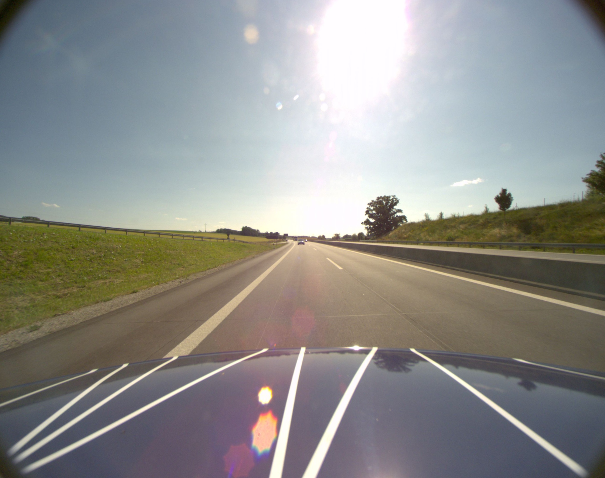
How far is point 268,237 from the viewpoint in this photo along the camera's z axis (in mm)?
56166

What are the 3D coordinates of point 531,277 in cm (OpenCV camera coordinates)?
(658, 103, 613)

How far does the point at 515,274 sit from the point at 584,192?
127 ft

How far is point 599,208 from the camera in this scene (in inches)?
845

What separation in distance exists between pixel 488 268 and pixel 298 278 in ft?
22.8

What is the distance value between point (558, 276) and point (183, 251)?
21284mm

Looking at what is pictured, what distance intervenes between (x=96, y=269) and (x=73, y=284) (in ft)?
6.35

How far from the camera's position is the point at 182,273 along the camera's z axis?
13.0 meters

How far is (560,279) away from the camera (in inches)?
213

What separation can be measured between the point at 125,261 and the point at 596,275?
18.1 meters

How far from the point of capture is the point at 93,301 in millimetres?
6614

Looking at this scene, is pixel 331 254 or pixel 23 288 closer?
pixel 23 288

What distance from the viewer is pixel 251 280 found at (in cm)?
870

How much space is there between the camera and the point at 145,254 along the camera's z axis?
14.0 m

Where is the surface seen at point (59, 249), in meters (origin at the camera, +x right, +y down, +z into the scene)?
(-11.59, 0.37, 10.09)

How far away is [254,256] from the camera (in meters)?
20.7

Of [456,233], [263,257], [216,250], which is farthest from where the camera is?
[456,233]

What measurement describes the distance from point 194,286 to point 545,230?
3351 cm

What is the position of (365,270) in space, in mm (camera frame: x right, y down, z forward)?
(2972, 1420, 10233)

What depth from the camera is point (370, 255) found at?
1847cm

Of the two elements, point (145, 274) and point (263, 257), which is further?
point (263, 257)

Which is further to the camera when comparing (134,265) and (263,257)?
(263,257)

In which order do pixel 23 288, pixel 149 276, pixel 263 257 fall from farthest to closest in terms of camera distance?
pixel 263 257
pixel 149 276
pixel 23 288
